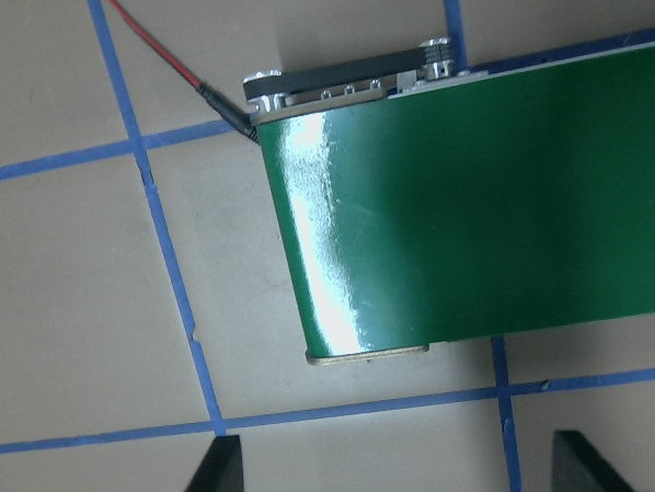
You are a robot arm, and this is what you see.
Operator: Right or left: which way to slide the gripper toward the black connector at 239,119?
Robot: left
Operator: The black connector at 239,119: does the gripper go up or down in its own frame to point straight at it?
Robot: up
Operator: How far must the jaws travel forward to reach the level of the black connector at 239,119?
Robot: approximately 21.5 centimetres
